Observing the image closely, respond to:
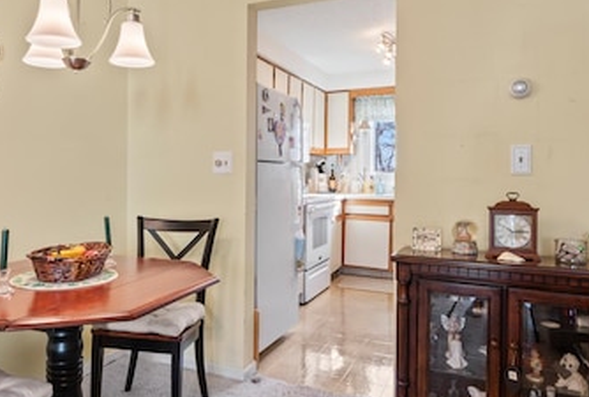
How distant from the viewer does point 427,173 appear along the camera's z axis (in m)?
2.33

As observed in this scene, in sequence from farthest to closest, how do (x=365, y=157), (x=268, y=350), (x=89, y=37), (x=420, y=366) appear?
(x=365, y=157), (x=268, y=350), (x=89, y=37), (x=420, y=366)

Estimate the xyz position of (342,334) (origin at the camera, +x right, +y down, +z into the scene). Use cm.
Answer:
(31, 96, 354)

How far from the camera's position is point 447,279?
2001 millimetres

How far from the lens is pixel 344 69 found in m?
5.55

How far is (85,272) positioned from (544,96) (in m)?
2.00

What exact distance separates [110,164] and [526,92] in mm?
2199

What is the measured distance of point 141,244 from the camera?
8.45ft

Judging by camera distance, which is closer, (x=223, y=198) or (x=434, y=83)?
(x=434, y=83)

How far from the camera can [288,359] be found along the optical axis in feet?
10.0

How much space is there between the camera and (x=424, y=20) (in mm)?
2297

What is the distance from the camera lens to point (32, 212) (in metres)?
2.24

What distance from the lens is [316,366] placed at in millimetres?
2951

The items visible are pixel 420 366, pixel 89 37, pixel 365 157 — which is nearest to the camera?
pixel 420 366

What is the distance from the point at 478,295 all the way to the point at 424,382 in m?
0.42

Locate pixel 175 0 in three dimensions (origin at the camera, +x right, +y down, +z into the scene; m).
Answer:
(-0.74, -1.21, 2.74)

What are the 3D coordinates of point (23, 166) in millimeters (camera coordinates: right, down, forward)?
(-1357, -160, 2180)

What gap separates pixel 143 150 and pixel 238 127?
26.6 inches

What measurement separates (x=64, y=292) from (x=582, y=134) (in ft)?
6.90

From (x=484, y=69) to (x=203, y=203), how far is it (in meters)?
1.61

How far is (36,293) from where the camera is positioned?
1425 millimetres

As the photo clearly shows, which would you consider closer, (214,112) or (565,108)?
(565,108)

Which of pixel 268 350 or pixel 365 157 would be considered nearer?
pixel 268 350
